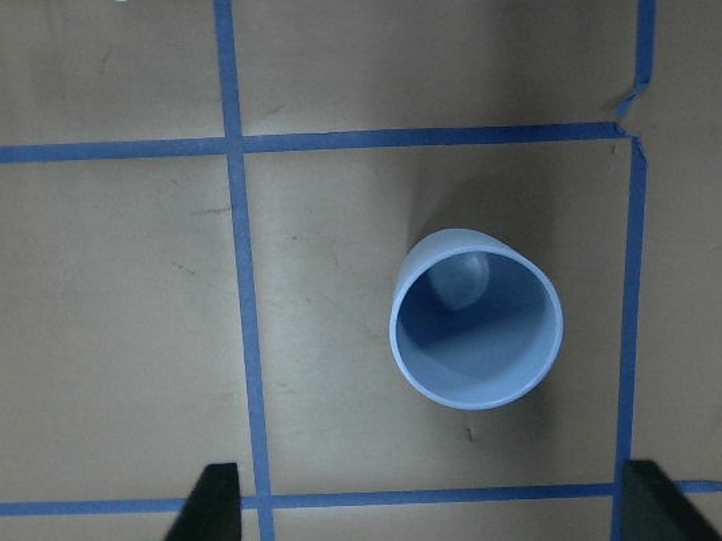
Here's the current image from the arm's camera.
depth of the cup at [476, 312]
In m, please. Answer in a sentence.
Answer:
The range from the camera to the cup at [476, 312] is 0.383 m.
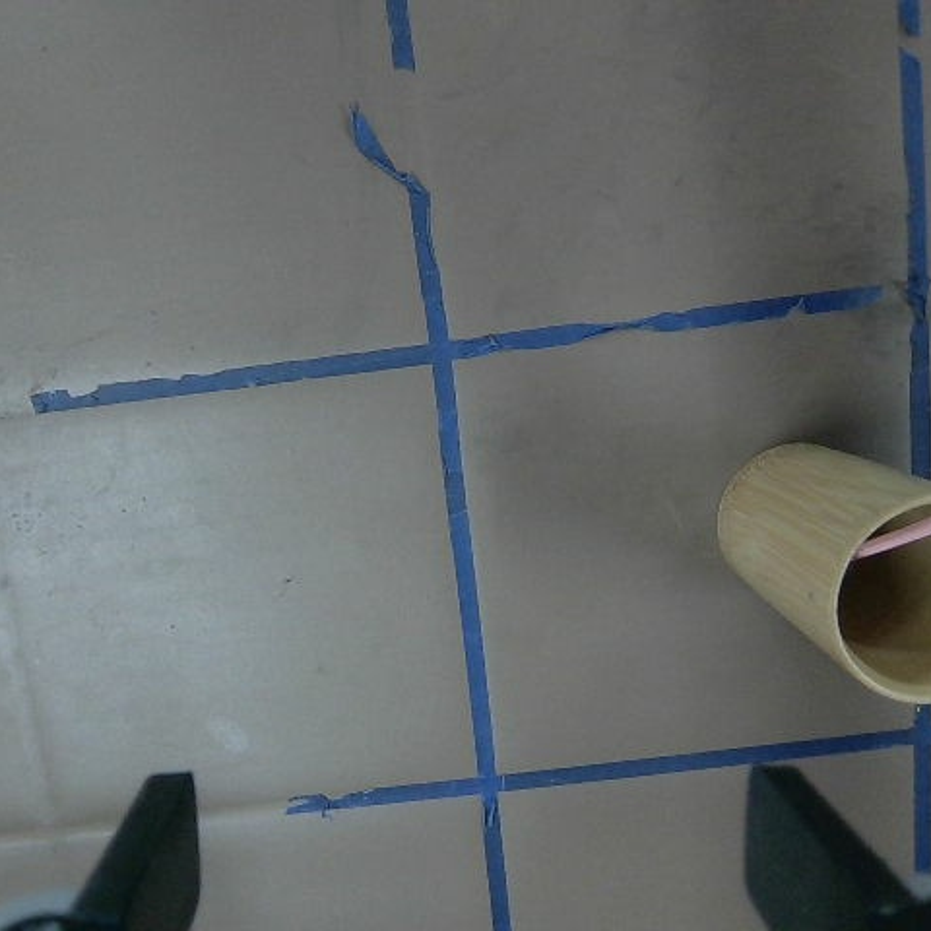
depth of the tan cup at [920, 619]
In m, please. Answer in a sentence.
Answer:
The range from the camera to the tan cup at [920, 619] is 0.392 m.
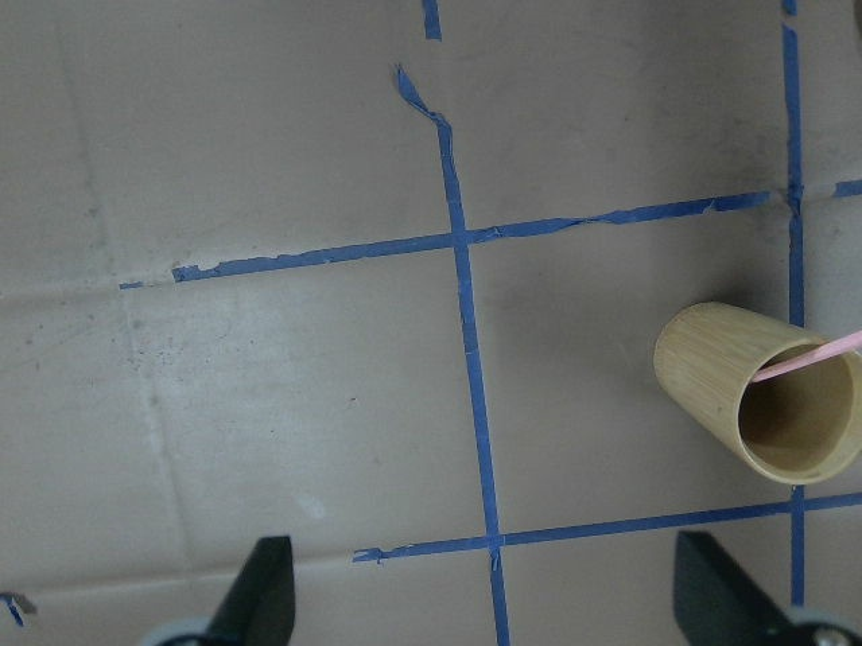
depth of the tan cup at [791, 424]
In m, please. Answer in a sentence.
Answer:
The range from the camera to the tan cup at [791, 424] is 0.391 m.
